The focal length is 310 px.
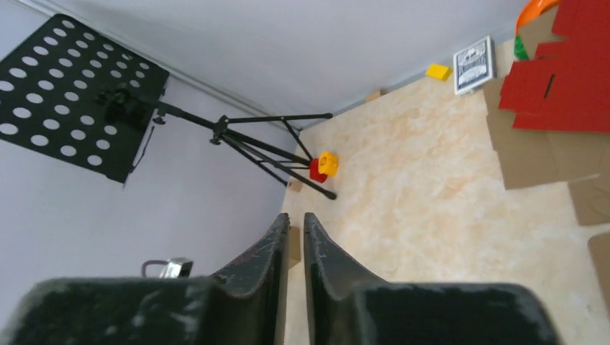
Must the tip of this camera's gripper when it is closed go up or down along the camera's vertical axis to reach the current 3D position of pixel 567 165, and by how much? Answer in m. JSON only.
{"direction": "up", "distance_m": 0.031}

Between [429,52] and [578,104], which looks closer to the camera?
[578,104]

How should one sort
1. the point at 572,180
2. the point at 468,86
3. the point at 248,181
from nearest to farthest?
1. the point at 572,180
2. the point at 468,86
3. the point at 248,181

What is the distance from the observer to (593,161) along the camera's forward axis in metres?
0.351

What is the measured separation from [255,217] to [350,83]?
480 millimetres

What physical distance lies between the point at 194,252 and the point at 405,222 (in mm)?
571

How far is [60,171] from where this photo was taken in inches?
27.57

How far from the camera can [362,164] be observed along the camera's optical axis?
2.342 feet

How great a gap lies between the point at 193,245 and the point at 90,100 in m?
0.425

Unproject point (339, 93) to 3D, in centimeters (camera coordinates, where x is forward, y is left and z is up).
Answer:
(82.7, -9.2, 21.5)

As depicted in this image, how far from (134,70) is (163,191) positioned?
0.307m

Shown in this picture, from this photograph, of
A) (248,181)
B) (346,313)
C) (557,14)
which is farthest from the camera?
(248,181)

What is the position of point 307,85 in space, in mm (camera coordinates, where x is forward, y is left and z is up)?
(823, -6, 237)

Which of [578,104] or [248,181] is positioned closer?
[578,104]

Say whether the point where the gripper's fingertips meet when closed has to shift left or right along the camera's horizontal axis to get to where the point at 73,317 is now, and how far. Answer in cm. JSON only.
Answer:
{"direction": "left", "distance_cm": 1.9}

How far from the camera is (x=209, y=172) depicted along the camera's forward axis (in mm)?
893

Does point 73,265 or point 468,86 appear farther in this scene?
point 73,265

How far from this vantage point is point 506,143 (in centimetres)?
42.9

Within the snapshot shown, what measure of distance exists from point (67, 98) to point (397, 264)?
701 mm

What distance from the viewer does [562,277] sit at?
34.6 cm

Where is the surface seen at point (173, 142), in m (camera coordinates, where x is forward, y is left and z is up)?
(0.846, 0.361, 0.087)

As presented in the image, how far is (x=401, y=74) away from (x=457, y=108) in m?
0.194

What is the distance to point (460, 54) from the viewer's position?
21.92 inches

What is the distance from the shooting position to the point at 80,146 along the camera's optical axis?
1.894 feet

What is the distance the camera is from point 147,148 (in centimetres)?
80.7

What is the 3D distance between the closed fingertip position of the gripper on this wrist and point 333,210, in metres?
0.602

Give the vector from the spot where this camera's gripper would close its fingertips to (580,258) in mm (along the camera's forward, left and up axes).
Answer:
(190, -308, -72)
